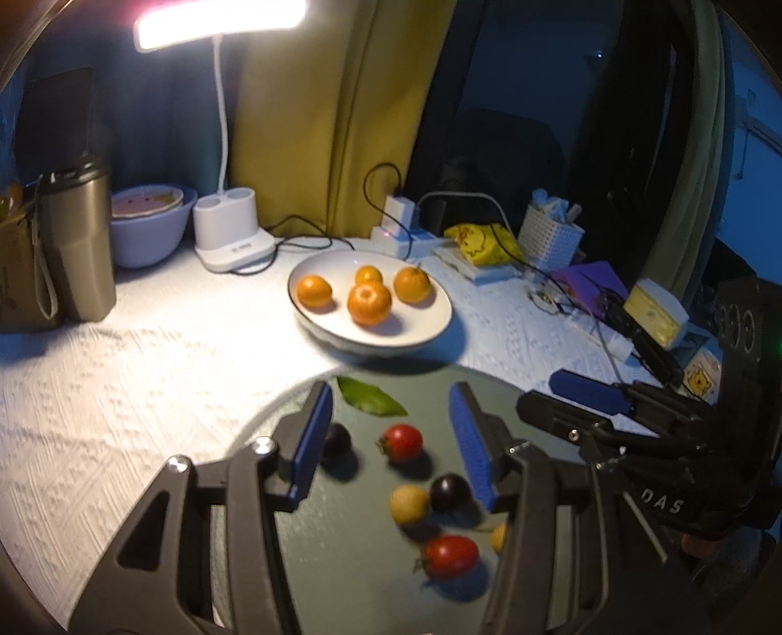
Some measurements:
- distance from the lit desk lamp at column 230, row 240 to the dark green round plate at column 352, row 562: 382 millimetres
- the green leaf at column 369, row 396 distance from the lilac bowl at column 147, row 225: 299 millimetres
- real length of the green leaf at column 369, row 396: 55 millimetres
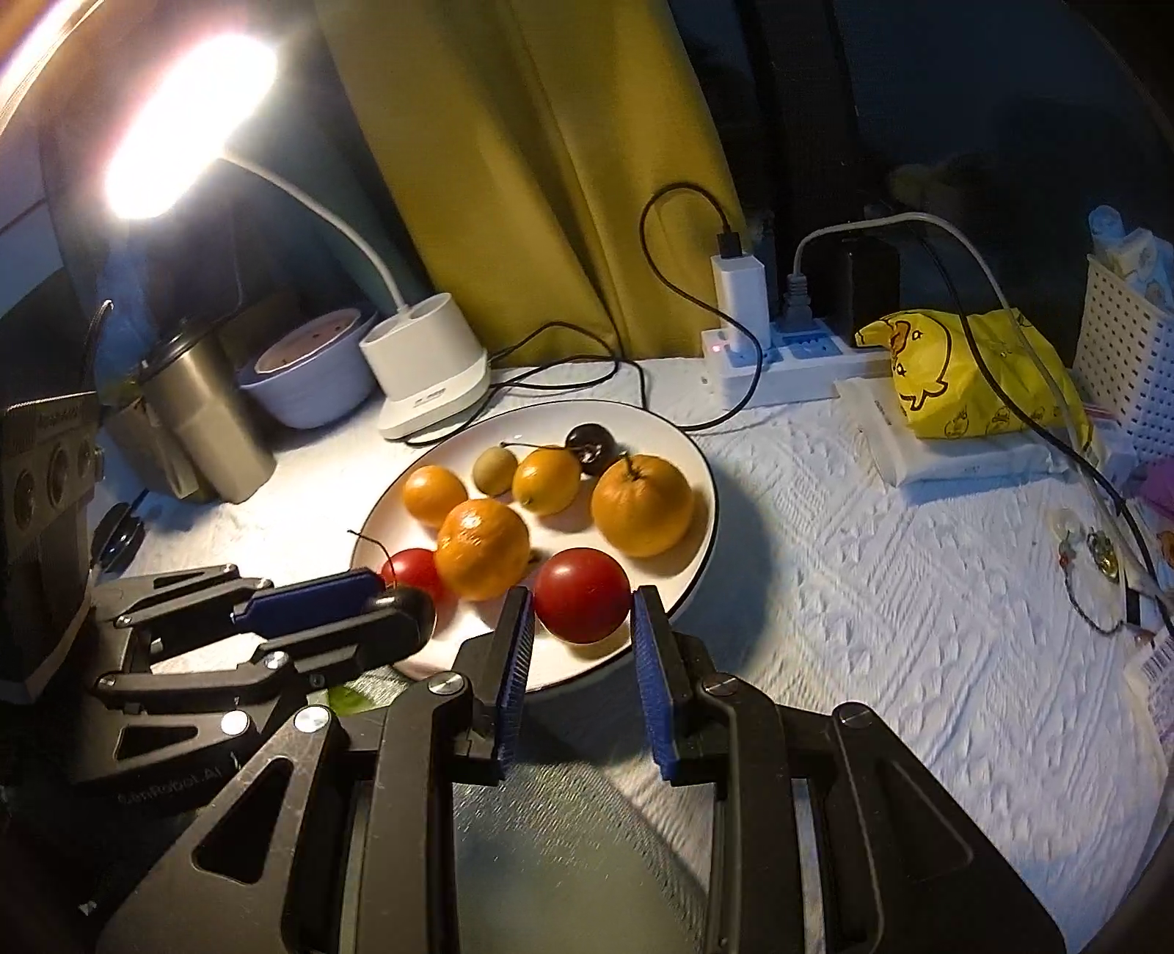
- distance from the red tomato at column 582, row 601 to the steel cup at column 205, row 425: 363 millimetres
